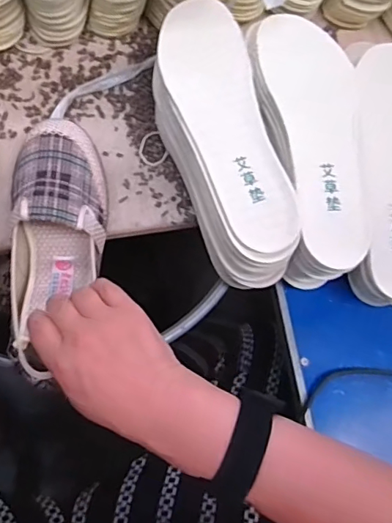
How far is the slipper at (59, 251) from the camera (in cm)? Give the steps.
Edges: (55, 119), (49, 380)
Physical size across the line of sight ≈ 22.7 cm
Apparent size = √((55 − 49)² + (380 − 119)²) = 261 px
Focal length ≈ 490 px
Depth = focal length × physical size / apparent size = 490 × 22.7 / 261 = 42.6 cm
